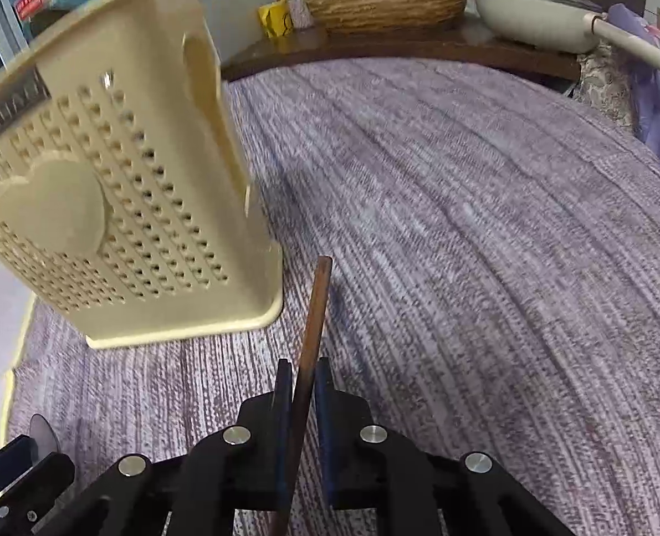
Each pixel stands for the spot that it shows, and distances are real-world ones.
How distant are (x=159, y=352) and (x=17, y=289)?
0.23 m

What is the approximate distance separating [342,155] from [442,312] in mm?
158

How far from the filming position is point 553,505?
87 mm

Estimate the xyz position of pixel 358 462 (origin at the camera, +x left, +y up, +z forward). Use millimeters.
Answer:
(-7, -45, 71)

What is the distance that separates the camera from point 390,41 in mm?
537

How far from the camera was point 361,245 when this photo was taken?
193 mm

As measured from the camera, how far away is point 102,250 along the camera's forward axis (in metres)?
0.12

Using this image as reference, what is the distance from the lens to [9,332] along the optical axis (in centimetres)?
19.7

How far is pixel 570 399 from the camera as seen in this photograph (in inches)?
4.49

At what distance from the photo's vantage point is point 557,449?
10.2 cm

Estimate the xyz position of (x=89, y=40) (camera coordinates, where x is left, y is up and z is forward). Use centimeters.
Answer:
(6.1, 6.2, 5.8)

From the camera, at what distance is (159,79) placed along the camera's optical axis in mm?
76

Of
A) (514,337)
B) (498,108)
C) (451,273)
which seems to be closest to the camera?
(514,337)

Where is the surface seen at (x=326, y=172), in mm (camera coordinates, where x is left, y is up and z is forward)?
(2, 72, 249)

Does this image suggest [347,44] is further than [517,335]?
Yes

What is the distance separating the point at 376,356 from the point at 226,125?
4.67 inches

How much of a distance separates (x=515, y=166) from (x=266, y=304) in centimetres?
20.4

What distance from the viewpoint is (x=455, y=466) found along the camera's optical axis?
6.9 centimetres

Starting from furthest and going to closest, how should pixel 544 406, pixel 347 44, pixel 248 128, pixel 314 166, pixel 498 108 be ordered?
pixel 347 44, pixel 248 128, pixel 498 108, pixel 314 166, pixel 544 406

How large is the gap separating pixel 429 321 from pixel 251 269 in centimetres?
8.5

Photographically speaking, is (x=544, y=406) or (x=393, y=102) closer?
(x=544, y=406)

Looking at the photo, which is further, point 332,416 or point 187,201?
point 187,201

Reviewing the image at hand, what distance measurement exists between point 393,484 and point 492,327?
4.21 inches
